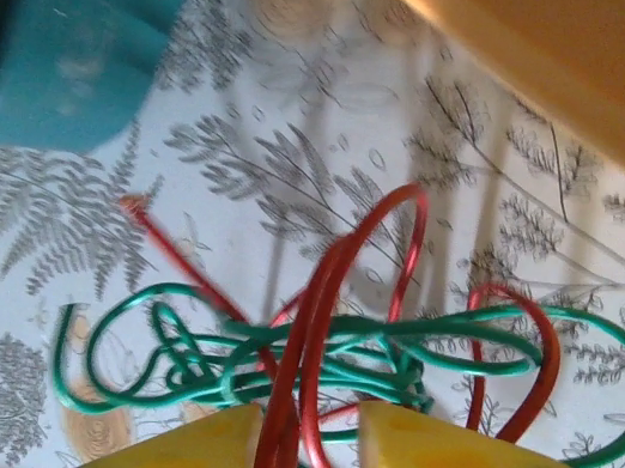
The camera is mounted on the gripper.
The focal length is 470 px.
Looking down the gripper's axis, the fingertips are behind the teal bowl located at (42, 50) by 8 centimetres.
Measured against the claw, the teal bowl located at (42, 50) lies left.
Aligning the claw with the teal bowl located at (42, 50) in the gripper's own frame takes 8 centimetres to the left and 7 centimetres up.
